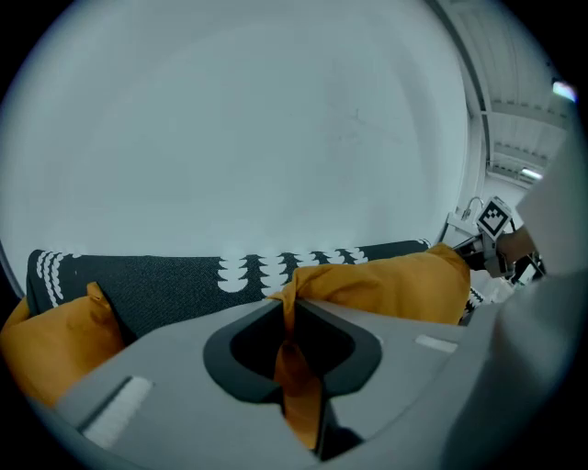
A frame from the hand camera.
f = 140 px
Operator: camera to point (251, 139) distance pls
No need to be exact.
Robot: 7 in
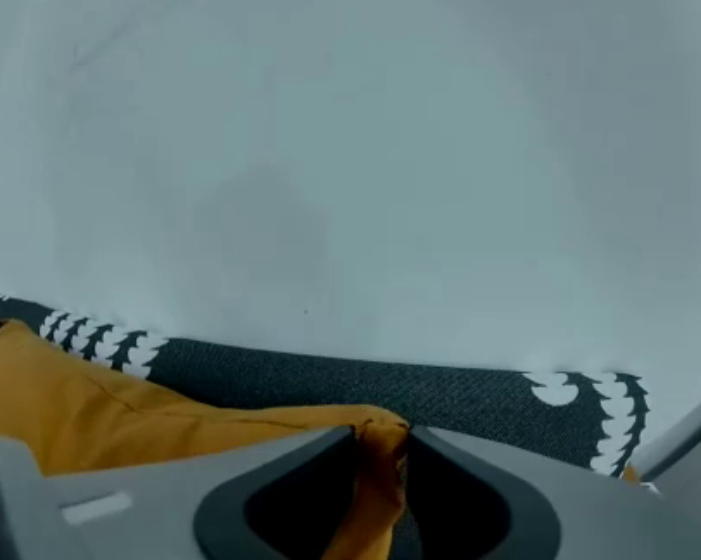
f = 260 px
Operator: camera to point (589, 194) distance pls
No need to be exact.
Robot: 6 in
